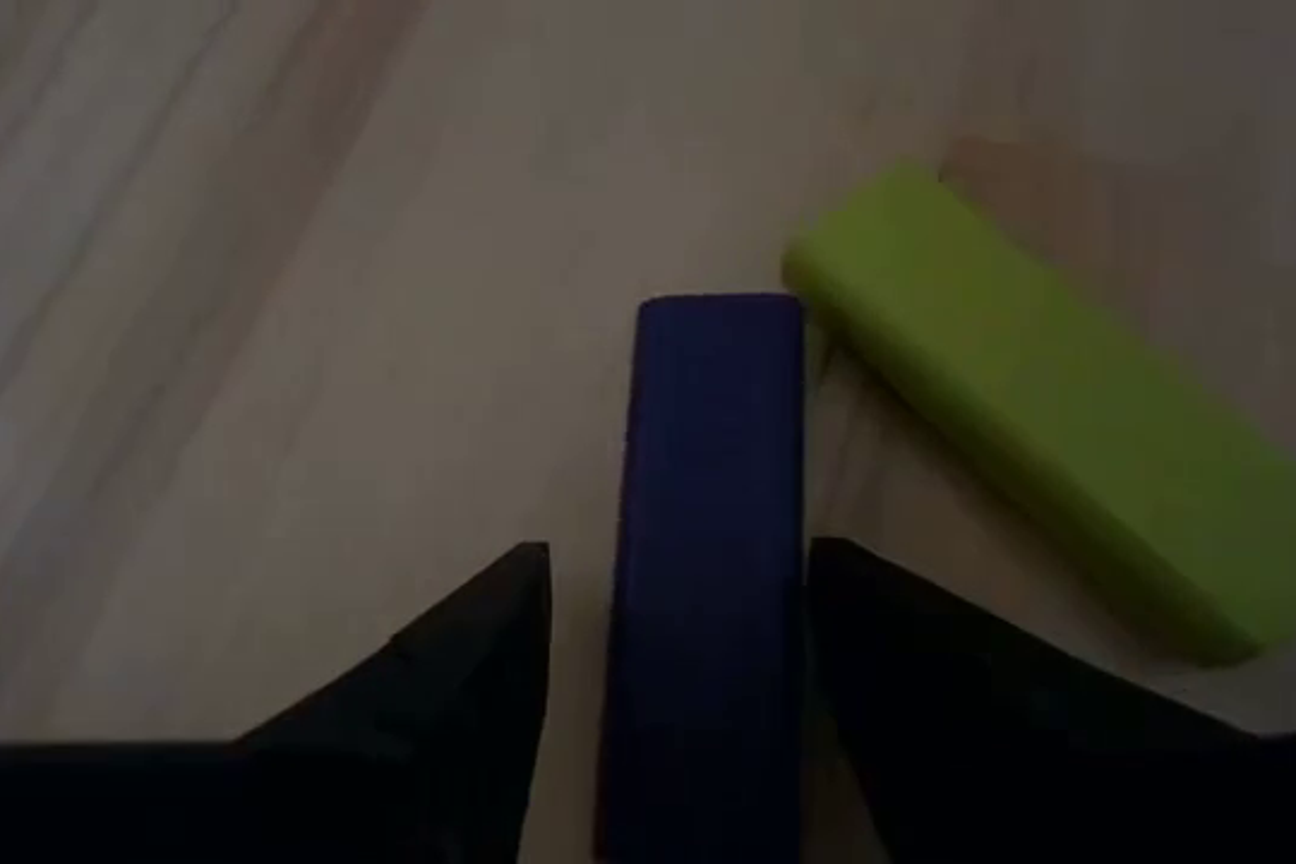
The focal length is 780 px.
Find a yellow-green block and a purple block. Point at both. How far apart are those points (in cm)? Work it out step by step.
Yellow-green block: at (1052, 457), depth ≈ 9.4 cm
Purple block: at (714, 517), depth ≈ 9.7 cm
Offset in the image plane ≈ 4.2 cm
Depth offset = 9.7 - 9.4 = 0.3 cm
Straight-line distance = sqrt(offset in the image plane^2 + depth offset^2) = sqrt(4.2^2 + 0.3^2) = 4.2 cm
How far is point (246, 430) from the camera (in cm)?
13.5
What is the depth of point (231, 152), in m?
0.157
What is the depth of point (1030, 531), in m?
0.105
